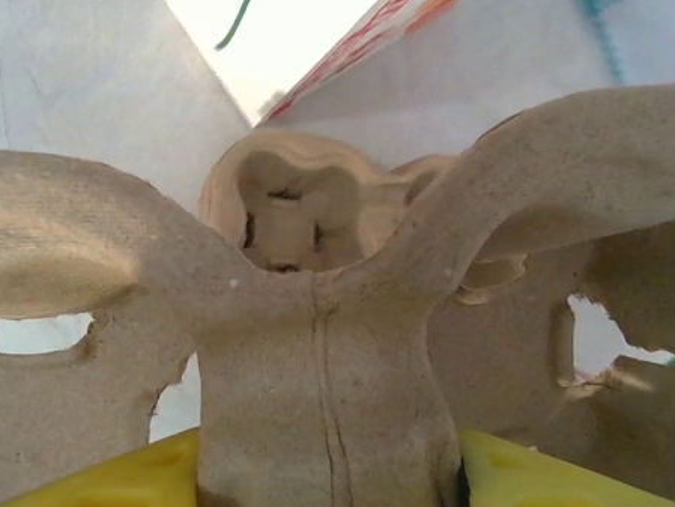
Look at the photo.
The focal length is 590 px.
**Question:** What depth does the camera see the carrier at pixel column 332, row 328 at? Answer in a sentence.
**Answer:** From the viewpoint of this photo, the carrier at pixel column 332, row 328 is 7.5 cm away.

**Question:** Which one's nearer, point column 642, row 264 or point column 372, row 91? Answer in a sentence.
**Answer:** Checking point column 642, row 264 against point column 372, row 91, the one with less depth is point column 642, row 264.

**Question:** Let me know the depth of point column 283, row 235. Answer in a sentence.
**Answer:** The z-distance from the camera to point column 283, row 235 is 37.1 cm.

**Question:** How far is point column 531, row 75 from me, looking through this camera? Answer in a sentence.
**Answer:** The scene depth at point column 531, row 75 is 51.3 cm.

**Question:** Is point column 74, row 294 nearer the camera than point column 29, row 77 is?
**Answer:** Yes

